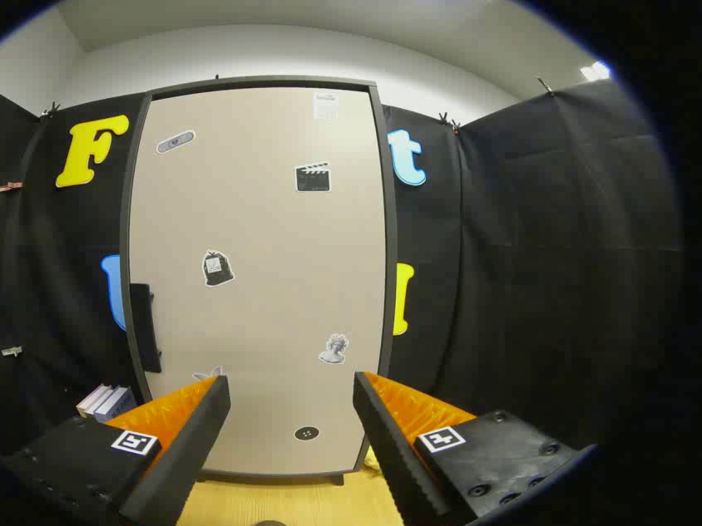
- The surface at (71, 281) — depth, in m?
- 0.529 m
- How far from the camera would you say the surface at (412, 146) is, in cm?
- 88.9 cm
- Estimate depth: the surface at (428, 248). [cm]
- 92.7 cm
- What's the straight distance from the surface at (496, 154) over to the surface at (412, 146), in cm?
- 35.8 cm
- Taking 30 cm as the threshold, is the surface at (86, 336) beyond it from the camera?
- Yep
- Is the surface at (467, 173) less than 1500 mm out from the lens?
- Yep
